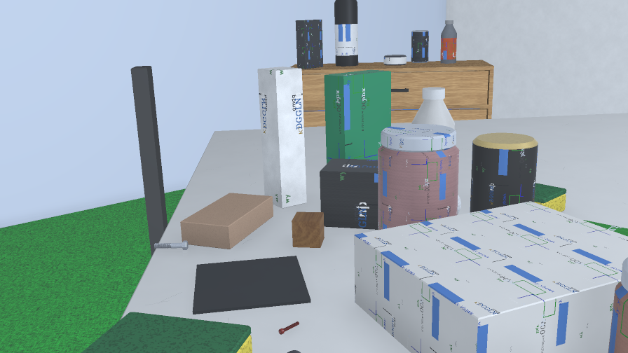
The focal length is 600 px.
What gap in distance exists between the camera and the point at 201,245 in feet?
2.26

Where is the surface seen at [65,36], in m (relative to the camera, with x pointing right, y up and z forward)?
(-1.119, 0.633, 2.693)

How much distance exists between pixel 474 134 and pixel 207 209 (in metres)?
0.71

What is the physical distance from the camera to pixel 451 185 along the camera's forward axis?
583 mm

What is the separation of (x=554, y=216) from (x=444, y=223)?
105 mm

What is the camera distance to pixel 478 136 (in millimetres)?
641

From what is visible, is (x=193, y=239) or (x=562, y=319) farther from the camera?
(x=193, y=239)

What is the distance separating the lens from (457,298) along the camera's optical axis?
403 mm

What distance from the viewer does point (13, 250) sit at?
240.6 centimetres

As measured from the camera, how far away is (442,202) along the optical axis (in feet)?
1.90

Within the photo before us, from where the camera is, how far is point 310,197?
2.836ft

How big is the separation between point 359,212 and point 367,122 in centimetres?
14.0

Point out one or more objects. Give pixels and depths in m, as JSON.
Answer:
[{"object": "block", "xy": [308, 230], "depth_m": 0.671}, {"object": "jar", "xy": [417, 174], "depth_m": 0.570}, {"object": "box", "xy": [227, 220], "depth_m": 0.688}, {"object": "tile", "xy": [249, 285], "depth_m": 0.579}]

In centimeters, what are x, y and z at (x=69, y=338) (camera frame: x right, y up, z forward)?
(-70.2, -46.6, 171.7)

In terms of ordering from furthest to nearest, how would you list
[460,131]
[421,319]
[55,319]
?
[55,319] > [460,131] > [421,319]

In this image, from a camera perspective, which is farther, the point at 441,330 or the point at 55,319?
the point at 55,319

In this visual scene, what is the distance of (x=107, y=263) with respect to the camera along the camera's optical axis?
2242 mm

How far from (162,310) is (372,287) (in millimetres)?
191
